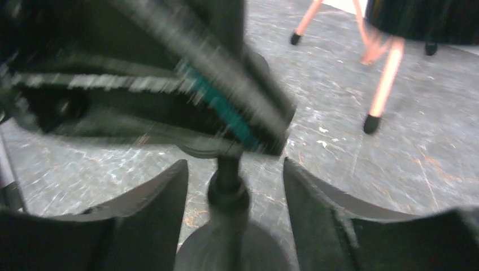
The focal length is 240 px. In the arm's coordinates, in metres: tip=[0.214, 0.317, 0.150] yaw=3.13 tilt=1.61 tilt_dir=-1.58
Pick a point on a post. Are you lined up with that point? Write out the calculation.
Post: at (229, 169)
Where the gripper would land if lowered straight down: (241, 240)
Error right in the picture ≈ -0.002 m
Error up in the picture ≈ -0.023 m, after correcting for the viewing angle (in raw pixels, the point is above the landing spot)
Picture right, in the arm's axes = (cos(yaw), sin(yaw)) = (cos(3.13), sin(3.13)) = (-1.000, 0.012)
Picture up, in the arm's axes = (-sin(yaw), cos(yaw)) = (-0.012, -1.000)
Move = error right × picture right + error up × picture up = -0.002 × (-1.000, 0.012) + (-0.023) × (-0.012, -1.000) = (0.002, 0.023) m
New position = tip + move = (0.214, 0.317) + (0.002, 0.023) = (0.216, 0.340) m
Length of the move = √(0.002² + 0.023²) = 0.023 m
Lined up (within 0.02 m)? 0.023 ≥ 0.02, so no
